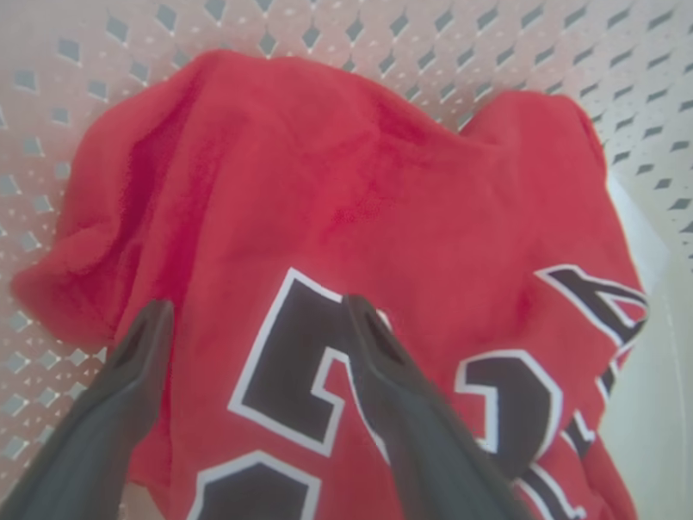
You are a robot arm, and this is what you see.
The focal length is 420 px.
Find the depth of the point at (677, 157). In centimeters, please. 19.4 cm.
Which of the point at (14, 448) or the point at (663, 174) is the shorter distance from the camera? The point at (14, 448).
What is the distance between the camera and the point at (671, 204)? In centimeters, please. 20.2 cm.
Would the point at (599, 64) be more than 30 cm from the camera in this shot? No.
